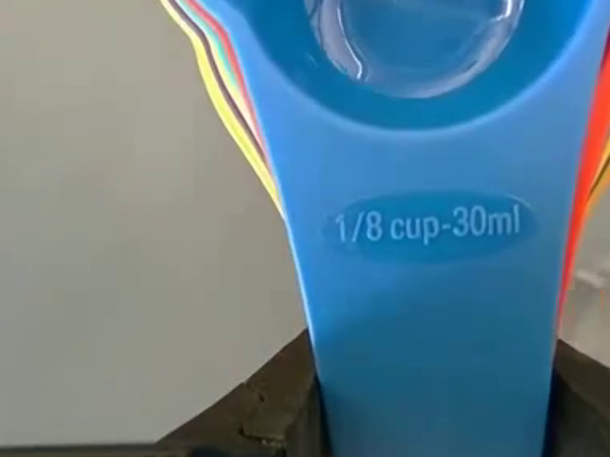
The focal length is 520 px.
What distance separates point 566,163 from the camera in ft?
0.189

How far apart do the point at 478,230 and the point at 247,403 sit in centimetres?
3.7

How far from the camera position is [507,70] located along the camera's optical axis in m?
0.059

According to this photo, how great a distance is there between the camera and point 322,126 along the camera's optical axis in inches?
2.42

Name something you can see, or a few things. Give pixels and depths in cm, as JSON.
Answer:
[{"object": "nested measuring cups", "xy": [427, 230], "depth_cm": 6.3}]

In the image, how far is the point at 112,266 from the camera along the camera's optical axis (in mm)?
252

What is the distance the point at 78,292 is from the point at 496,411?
0.223m

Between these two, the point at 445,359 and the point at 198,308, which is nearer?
the point at 445,359

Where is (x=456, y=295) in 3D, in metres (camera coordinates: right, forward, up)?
(0.020, 0.066, -0.009)

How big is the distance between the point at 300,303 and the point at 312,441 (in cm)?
18.0

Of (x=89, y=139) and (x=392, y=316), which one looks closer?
(x=392, y=316)

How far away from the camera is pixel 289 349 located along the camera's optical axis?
88 millimetres

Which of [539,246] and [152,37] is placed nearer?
[539,246]

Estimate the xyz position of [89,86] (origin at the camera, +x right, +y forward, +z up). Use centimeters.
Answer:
(-9.6, 25.2, 6.4)

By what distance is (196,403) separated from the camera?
0.252 meters

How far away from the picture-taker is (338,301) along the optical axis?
6.9 cm

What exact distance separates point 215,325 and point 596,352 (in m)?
0.193

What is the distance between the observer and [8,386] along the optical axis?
254mm
